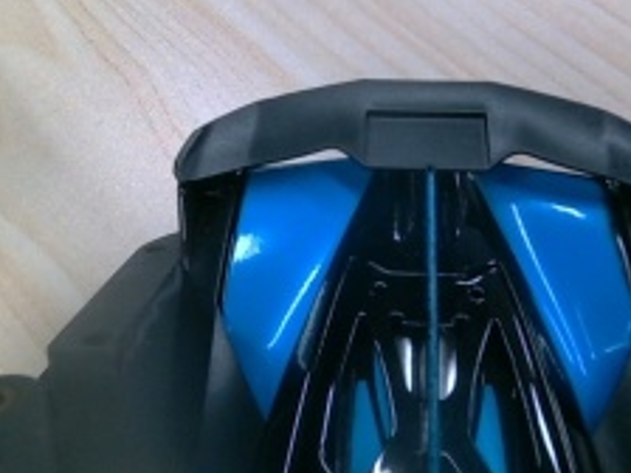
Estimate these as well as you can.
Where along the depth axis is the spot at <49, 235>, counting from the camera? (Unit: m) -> Roughly 0.119 m.
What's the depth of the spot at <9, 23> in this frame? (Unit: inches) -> Roughly 5.6 in.
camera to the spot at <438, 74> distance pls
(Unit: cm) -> Roughly 12.8 cm.
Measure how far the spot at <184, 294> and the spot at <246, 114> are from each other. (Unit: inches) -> Roughly 0.9 in.
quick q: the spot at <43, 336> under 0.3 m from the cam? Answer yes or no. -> Yes.
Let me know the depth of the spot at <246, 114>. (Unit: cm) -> Roughly 7.5 cm.
